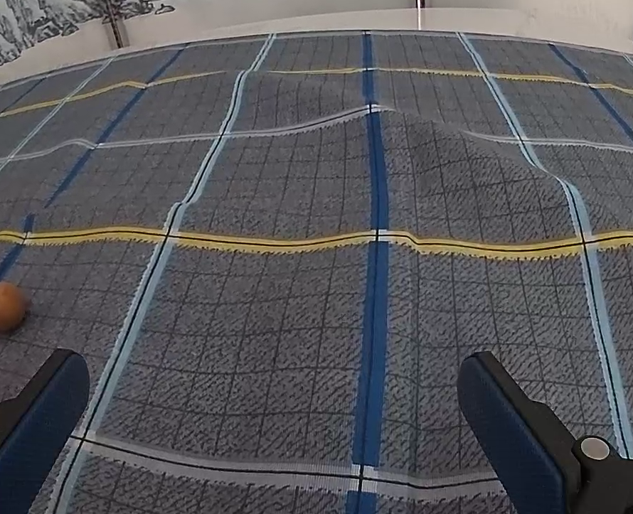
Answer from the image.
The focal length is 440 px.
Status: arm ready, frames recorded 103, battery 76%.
Can you tell how far the spot at [480, 225] is from the camera?
20.0 centimeters
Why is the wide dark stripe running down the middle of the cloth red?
That stripe is blue, not red.
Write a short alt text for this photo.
A gripper's two fingers reach over a rumpled checked fabric, with a small round object at the left edge.
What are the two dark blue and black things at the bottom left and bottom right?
The gripper's fingers
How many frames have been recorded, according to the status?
103 frames
